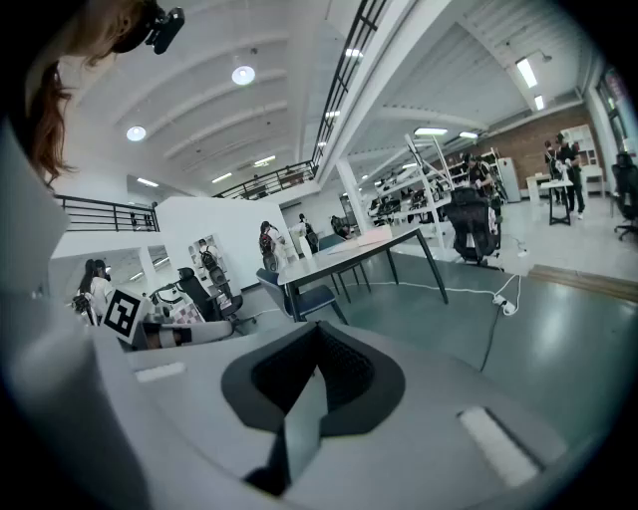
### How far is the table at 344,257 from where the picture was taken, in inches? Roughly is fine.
About 38 inches from the camera.

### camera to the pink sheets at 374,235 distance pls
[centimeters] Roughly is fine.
I'd say 101 centimeters.

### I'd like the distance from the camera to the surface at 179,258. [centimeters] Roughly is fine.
Maybe 355 centimeters.

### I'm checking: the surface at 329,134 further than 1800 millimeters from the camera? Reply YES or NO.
YES

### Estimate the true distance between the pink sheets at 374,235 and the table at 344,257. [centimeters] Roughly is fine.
About 27 centimeters apart.

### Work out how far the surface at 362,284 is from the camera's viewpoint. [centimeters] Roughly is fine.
I'd say 212 centimeters.

